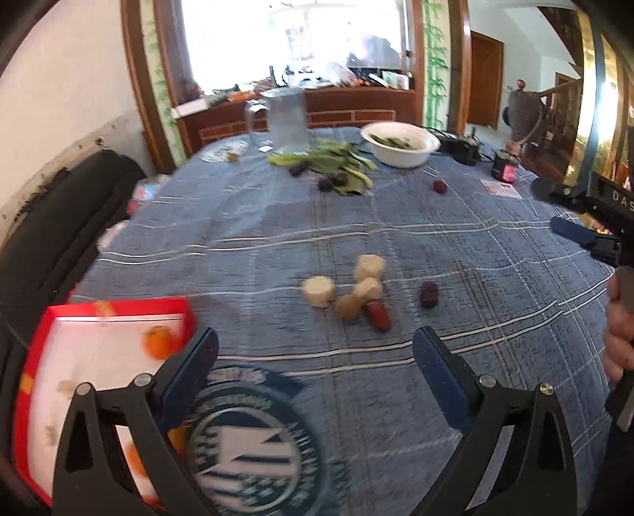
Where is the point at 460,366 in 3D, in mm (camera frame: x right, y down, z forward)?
(52, 37, 70)

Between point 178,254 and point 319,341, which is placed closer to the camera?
point 319,341

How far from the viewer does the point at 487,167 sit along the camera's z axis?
1.367ft

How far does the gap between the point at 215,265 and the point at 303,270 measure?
104mm

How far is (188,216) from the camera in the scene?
0.351 metres

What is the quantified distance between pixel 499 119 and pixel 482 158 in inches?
180.06

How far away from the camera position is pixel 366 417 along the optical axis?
14.5 cm

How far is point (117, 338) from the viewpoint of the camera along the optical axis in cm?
19.1

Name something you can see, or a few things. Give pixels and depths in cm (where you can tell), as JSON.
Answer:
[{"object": "red tray", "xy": [48, 318]}, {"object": "desk", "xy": [277, 222], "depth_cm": 31.3}]

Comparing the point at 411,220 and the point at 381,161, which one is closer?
the point at 411,220

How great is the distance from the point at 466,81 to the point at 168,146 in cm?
172.1

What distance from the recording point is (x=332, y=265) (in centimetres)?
25.3

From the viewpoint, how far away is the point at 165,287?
0.248 metres

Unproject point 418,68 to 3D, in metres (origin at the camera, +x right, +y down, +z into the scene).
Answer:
(0.472, -0.875, 0.767)

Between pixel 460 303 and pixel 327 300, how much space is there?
0.131 m

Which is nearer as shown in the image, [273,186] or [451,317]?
[451,317]

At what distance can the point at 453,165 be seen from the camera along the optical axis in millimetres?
415

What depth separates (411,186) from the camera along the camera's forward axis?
1.153 ft
